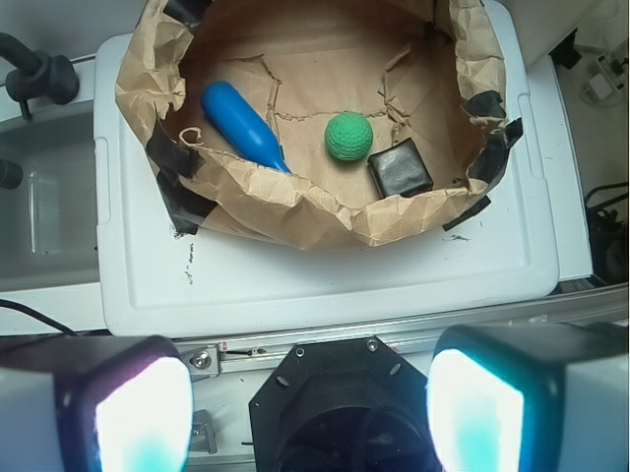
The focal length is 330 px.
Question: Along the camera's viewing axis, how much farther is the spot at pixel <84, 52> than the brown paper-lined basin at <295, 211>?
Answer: 13.3 cm

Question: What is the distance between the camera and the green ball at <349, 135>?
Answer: 26.1 cm

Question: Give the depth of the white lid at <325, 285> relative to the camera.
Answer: 28.8 cm

